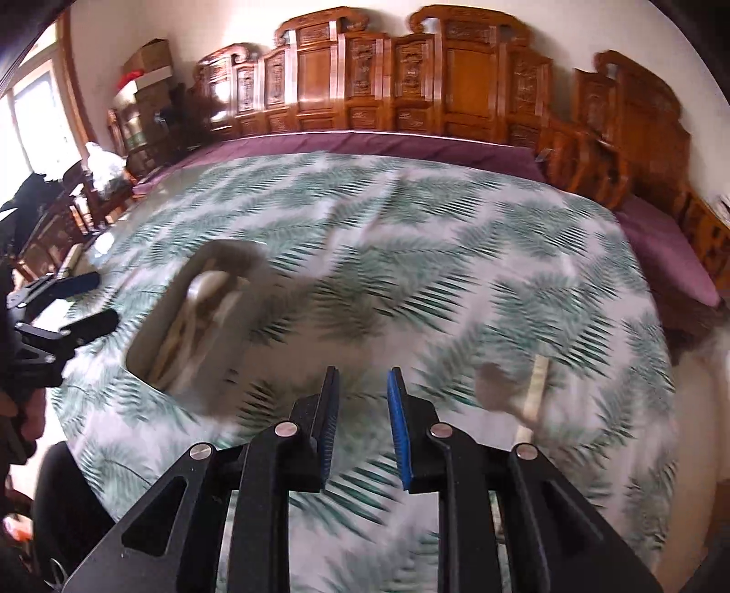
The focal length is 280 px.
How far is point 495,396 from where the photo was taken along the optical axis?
231 mm

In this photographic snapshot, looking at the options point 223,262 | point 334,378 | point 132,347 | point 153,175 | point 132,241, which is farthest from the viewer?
point 153,175

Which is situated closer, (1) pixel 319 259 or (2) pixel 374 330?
(2) pixel 374 330

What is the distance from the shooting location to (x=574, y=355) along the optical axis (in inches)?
9.60

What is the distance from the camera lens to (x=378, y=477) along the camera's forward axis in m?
0.200

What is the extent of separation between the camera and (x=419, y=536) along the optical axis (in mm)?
164

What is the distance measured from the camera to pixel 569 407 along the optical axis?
0.211 m

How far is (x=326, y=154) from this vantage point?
0.615 meters

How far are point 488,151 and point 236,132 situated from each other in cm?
138.2

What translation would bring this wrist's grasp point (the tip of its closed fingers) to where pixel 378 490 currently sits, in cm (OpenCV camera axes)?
(1.2, 11.1, 6.3)

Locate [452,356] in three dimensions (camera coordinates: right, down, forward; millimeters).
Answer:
(88, 47, 264)

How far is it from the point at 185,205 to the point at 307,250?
435 millimetres

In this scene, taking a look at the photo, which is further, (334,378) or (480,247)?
(480,247)

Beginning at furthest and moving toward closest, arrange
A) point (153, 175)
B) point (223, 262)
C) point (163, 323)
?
point (153, 175) → point (223, 262) → point (163, 323)

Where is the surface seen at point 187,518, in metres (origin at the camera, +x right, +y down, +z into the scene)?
(-0.040, 0.048, 0.041)

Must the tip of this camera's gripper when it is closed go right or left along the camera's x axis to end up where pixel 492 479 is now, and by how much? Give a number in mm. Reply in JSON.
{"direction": "right", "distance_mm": 34}

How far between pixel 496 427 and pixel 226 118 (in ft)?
6.212

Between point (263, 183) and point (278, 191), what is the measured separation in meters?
0.076

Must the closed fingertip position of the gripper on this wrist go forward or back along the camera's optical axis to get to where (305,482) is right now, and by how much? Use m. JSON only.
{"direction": "back", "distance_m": 0.063}

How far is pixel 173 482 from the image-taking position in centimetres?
5.1

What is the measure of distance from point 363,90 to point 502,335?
48.54 inches

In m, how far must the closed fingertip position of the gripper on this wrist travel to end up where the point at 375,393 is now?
0.126

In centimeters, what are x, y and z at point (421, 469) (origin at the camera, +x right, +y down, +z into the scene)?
(1.6, 4.3, 6.5)

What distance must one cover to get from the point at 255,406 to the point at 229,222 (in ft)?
1.190

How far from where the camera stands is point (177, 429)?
9.04 inches

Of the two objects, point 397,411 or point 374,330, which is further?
point 374,330

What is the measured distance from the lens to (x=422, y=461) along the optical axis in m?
0.067
